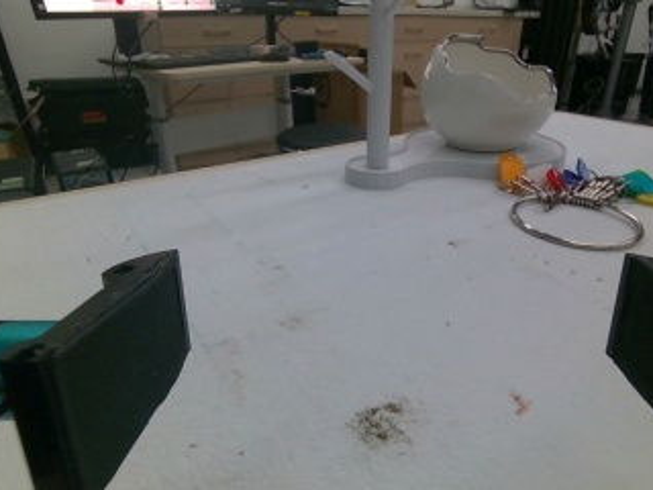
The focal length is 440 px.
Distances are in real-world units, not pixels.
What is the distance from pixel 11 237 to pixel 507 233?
332 millimetres

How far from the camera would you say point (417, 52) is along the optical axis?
2901 mm

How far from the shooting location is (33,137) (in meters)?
2.240

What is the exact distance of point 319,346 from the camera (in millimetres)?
194

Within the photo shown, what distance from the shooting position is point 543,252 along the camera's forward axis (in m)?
0.271

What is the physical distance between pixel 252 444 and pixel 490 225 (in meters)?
0.228

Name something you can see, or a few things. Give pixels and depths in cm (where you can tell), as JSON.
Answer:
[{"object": "metal key ring", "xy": [580, 217]}, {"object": "upright peg stand", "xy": [380, 84], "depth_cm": 36.1}, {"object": "white egg-shaped bowl", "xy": [490, 92], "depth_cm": 38.6}]

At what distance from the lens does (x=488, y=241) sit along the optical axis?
284mm

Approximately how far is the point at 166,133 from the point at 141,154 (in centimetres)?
71.1

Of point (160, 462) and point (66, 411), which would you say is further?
point (160, 462)

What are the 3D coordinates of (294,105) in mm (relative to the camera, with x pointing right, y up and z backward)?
(-153, 691, -2193)

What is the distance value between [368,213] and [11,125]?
2424 mm

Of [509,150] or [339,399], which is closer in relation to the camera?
[339,399]

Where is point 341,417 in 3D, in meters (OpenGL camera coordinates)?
(0.006, -0.061, -0.157)

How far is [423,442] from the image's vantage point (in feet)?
0.481

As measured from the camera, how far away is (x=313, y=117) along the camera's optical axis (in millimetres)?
2284

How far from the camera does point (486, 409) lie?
0.158m

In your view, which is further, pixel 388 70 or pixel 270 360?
pixel 388 70
